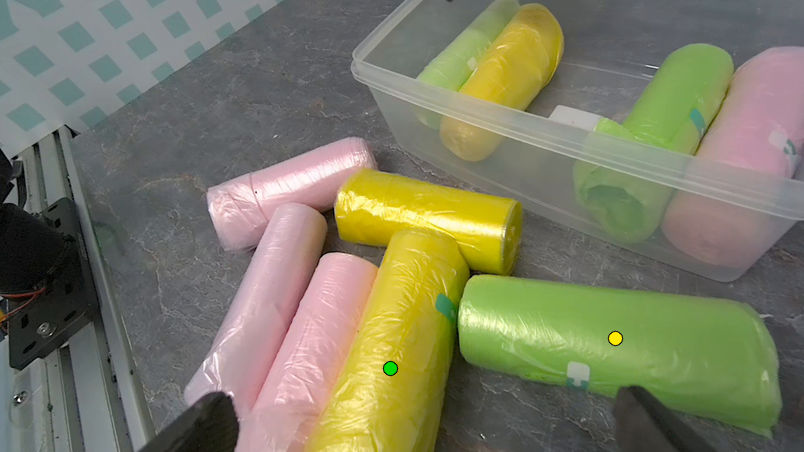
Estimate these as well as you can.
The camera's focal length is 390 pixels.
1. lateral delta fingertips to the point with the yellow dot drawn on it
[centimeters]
right: 9.4 cm
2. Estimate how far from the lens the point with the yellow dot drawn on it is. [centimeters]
19.1 cm
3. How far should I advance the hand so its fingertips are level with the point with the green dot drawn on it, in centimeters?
8.0 cm
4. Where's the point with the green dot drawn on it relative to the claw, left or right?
left
